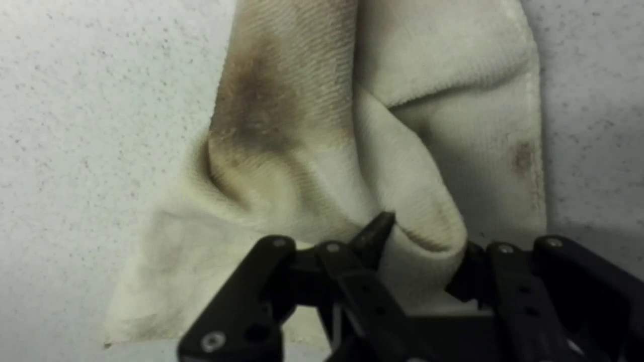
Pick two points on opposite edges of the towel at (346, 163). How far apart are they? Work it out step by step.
Actual size ≈ 15.4 cm
Edges: (179, 171), (540, 154)
Size in the image = √((540 − 179)² + (171 − 154)²) = 361 px
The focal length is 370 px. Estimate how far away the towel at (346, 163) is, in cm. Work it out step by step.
Distance from the camera = focal length × actual size / size in the image = 370 × 15.4 / 361 = 15.8 cm
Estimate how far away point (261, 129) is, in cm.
15.7
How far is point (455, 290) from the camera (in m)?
0.10
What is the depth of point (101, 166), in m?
0.22
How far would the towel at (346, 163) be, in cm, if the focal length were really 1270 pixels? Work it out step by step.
Distance from the camera = focal length × actual size / size in the image = 1270 × 15.4 / 361 = 54.2 cm
